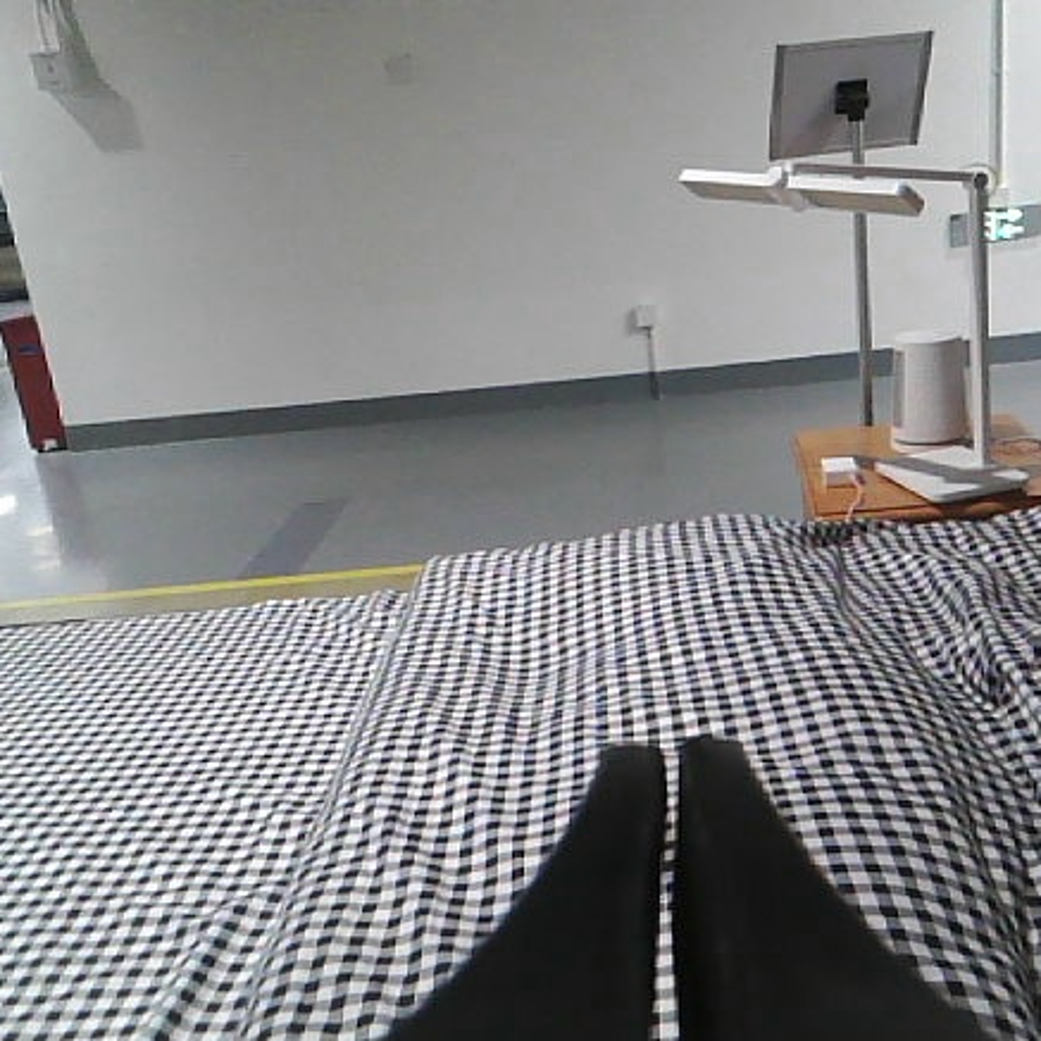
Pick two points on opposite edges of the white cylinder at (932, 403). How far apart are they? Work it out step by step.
True size ~ 17.8 cm
Edges: (932, 334), (932, 444)
Apparent size = 444 - 334 = 110 px
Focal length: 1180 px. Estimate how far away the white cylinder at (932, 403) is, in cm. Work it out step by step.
Distance from the camera = focal length * true size / apparent size = 1180 * 17.8 / 110 = 190.9 cm
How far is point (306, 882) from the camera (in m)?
0.849
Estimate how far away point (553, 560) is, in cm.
139.9
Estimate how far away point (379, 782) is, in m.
0.954
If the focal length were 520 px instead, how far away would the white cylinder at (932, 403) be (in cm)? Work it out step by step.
Distance from the camera = focal length * true size / apparent size = 520 * 17.8 / 110 = 84.1 cm
